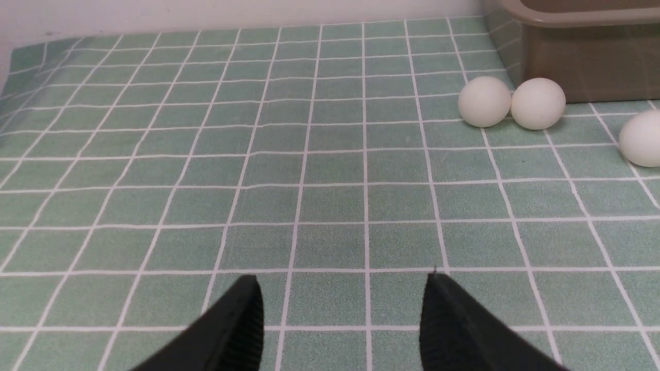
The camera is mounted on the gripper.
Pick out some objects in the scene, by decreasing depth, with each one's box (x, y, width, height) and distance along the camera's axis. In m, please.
white ball: [458, 76, 53, 52]; 0.363 m
white ball: [511, 78, 55, 52]; 0.355 m
brown box: [483, 0, 177, 103]; 0.349 m

